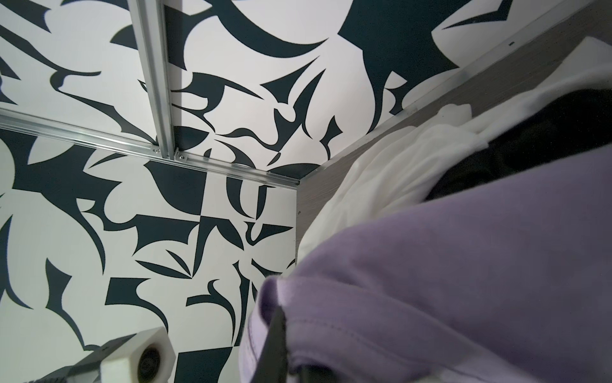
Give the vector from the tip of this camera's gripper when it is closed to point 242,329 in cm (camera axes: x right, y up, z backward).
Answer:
(-14.3, -31.5, -52.0)

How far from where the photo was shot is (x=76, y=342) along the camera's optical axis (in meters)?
0.462

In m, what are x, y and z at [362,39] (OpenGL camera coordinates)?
(0.097, 0.201, -0.298)

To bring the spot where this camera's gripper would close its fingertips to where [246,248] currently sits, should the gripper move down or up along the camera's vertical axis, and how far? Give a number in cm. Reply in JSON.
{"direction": "down", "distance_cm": 11.0}

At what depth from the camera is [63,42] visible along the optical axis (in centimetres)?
31.7

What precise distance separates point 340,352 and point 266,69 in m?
0.379

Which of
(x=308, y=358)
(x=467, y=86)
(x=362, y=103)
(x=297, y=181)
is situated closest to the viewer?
(x=308, y=358)

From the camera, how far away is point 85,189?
0.529 m

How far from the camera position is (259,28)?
294 millimetres

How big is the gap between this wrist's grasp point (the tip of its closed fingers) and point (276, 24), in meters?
0.326

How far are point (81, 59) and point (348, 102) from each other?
45.4cm

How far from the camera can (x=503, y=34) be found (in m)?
0.269

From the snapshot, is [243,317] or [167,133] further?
[243,317]

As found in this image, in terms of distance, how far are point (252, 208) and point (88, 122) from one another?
17.85 inches

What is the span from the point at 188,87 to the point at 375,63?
12.88 inches

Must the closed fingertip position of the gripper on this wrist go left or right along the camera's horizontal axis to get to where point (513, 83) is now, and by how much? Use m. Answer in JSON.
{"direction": "right", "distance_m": 0.260}

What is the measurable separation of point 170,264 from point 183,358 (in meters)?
0.220

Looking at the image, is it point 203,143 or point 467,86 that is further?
point 203,143

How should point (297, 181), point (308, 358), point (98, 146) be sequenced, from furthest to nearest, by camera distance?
point (297, 181) > point (98, 146) > point (308, 358)

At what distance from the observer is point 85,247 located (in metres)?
0.505

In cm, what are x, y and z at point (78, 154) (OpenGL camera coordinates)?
(-54.3, 9.4, -54.1)

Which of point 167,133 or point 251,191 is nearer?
point 167,133

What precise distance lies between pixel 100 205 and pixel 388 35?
0.698 meters

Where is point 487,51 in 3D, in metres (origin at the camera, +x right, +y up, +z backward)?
(0.265, 0.181, -0.290)

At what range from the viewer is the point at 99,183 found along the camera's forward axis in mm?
545

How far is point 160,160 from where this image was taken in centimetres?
60.8

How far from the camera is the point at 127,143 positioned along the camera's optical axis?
0.573 m
